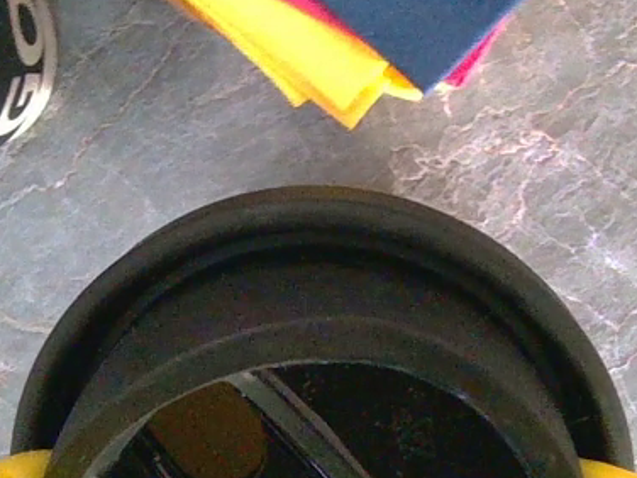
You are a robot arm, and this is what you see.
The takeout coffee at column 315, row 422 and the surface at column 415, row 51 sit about 2.7 inches from each other.
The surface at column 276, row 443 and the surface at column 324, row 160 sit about 4.8 inches from each other.
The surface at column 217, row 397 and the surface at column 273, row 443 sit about 0.4 inches from each other.
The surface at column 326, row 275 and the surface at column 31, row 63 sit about 5.1 inches from each other.
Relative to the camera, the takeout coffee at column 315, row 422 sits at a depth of 3.0 inches.
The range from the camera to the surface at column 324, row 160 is 7.6 inches.
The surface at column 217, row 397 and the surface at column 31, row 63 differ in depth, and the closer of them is the surface at column 217, row 397.
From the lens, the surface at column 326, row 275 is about 3.1 inches away.
